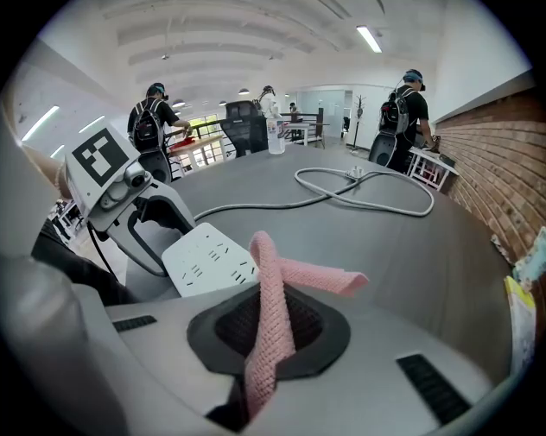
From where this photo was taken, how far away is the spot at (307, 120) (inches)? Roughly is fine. 157 inches
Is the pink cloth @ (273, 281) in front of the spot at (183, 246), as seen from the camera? yes
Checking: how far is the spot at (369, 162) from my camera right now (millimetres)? 445 millimetres
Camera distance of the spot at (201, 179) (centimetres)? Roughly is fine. 41 centimetres
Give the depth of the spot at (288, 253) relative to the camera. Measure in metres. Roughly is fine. 0.17 metres
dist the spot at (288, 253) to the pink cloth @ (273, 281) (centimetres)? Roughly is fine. 9 centimetres
